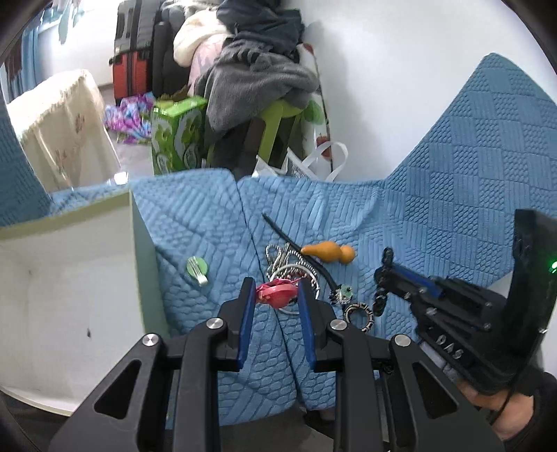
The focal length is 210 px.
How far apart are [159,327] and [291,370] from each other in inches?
5.84

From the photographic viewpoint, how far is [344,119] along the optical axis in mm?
664

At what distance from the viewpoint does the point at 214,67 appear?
54.0 cm

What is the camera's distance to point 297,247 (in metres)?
0.29

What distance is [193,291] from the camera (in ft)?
0.74

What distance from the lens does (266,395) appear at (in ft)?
0.59

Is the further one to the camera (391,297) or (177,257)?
(391,297)

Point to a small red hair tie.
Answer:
(274, 294)

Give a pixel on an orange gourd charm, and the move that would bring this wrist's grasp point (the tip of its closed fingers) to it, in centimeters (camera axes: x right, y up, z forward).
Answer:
(327, 253), offset (7.0, 0.2, 15.3)

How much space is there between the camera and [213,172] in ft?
1.10

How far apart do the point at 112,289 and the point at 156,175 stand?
0.67 m

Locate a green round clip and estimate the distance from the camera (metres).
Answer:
[197, 269], 0.231 metres

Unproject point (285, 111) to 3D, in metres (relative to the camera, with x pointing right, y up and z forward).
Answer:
(0.028, 0.354, 0.571)

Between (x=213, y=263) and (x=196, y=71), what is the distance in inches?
36.57

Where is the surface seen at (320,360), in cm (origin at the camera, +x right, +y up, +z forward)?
(1.5, -4.5, 6.3)

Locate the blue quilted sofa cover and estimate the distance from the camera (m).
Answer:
(400,226), 0.424 m

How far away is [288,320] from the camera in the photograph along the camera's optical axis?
9.36 inches

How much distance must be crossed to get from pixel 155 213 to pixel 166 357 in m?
0.25

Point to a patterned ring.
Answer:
(358, 313)

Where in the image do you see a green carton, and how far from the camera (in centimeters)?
(177, 136), 59.5 centimeters

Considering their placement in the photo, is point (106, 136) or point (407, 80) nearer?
point (407, 80)

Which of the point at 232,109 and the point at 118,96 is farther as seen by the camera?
the point at 118,96

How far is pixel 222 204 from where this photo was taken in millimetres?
300
